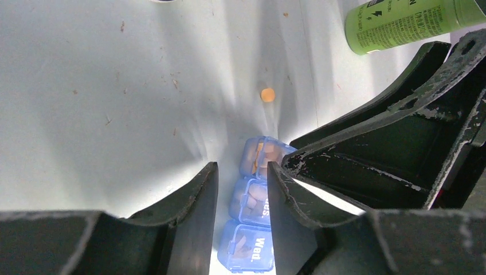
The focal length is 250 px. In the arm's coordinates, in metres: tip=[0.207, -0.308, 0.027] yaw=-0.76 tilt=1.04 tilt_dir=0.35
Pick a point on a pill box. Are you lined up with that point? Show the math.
Pill box: at (263, 150)
Spot straight below the gripper: (222, 166)
Offset right in the picture ~ 0.019 m
Offset up in the picture ~ 0.010 m
Picture right, in the arm's axes = (cos(yaw), sin(yaw)) = (cos(-0.76), sin(-0.76)) = (0.725, -0.689)
Picture up, in the arm's axes = (-sin(yaw), cos(yaw)) = (0.689, 0.725)
Move = offset right * picture right + offset up * picture up = 0.019 * (0.725, -0.689) + 0.010 * (0.689, 0.725) = (0.021, -0.006) m
Target = tip + move = (0.207, -0.308) + (0.021, -0.006) = (0.228, -0.314) m
Distance to move = sqrt(0.021**2 + (-0.006)**2) = 0.022 m
Lined up (within 0.02 m)? 0.022 >= 0.02, so no
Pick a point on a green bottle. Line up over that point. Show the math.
Green bottle: at (387, 23)
Spot straight below the gripper: (222, 166)
Offset right in the picture ~ 0.148 m
Offset up in the picture ~ 0.123 m
Picture right, in the arm's axes = (cos(yaw), sin(yaw)) = (cos(-0.76), sin(-0.76)) = (0.725, -0.689)
Picture up, in the arm's axes = (-sin(yaw), cos(yaw)) = (0.689, 0.725)
Move = offset right * picture right + offset up * picture up = 0.148 * (0.725, -0.689) + 0.123 * (0.689, 0.725) = (0.192, -0.013) m
Target = tip + move = (0.207, -0.308) + (0.192, -0.013) = (0.399, -0.321) m
Distance to move = sqrt(0.192**2 + (-0.013)**2) = 0.192 m
Lined up before the move (within 0.02 m)? 0.192 >= 0.02, so no
